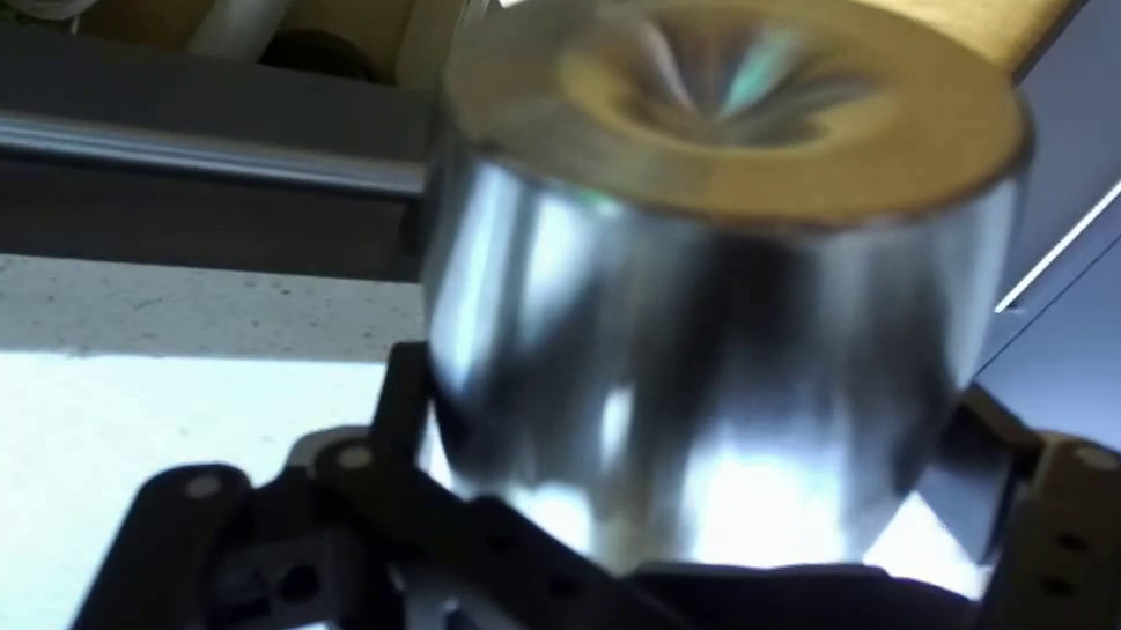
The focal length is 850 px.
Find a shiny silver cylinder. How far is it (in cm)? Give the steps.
Position in the image: (735, 152)
Edge pixels: (430, 249), (990, 310)
Size in pixels = sqrt((990 - 430)^2 + (310 - 249)^2) = 563 px
Actual size ≈ 7.8 cm
Distance from the camera = focal length * actual size / size in pixels = 850 * 7.8 / 563 = 11.8 cm
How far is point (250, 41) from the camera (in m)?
0.43
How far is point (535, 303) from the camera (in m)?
0.11
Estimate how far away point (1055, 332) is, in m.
1.47
